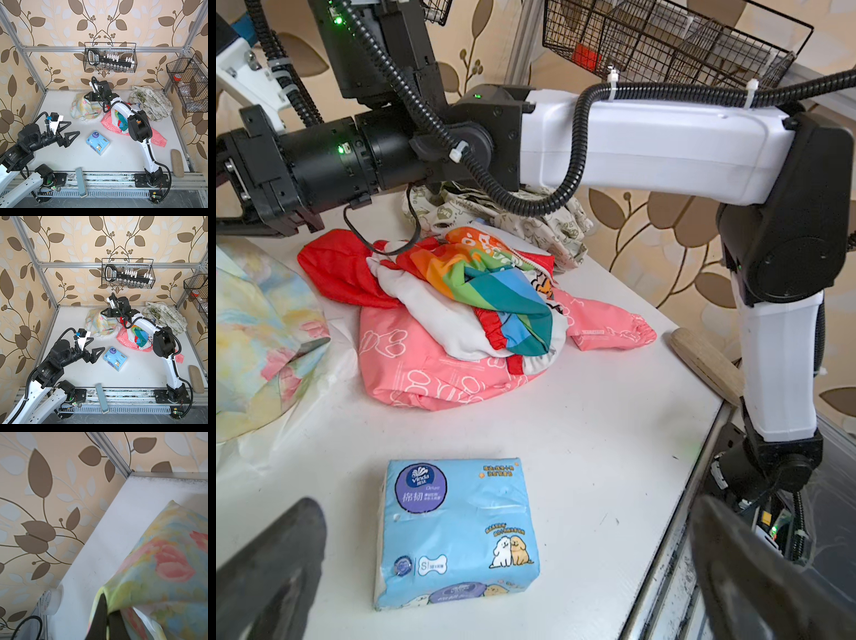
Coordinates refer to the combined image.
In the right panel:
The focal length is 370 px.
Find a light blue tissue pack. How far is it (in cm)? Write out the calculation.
Location: (456, 534)
Endpoints: (380, 535), (534, 532)
Size in the image = sqrt((534 - 380)**2 + (535 - 532)**2) = 154 px
Actual size ~ 13.2 cm
Depth = focal length * actual size / size in the image = 370 * 13.2 / 154 = 31.7 cm
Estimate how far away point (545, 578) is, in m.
0.366
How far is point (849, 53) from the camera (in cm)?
51.5
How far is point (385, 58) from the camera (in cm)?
23.2
